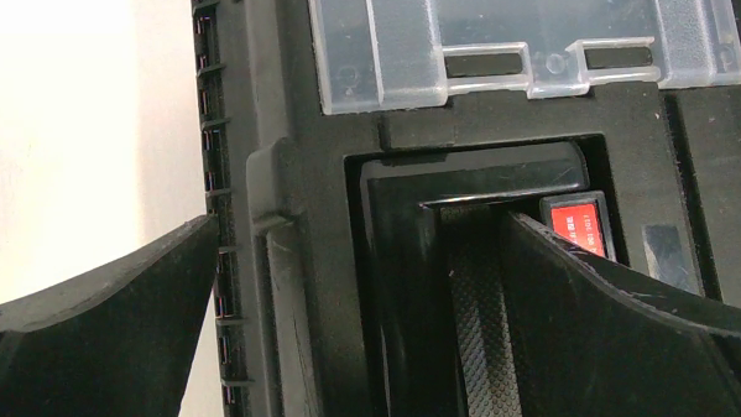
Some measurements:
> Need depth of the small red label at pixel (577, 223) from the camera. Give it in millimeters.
138 mm.
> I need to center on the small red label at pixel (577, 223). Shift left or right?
Pretty sure it's right.
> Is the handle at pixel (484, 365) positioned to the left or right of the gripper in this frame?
Right, as far as I can tell.
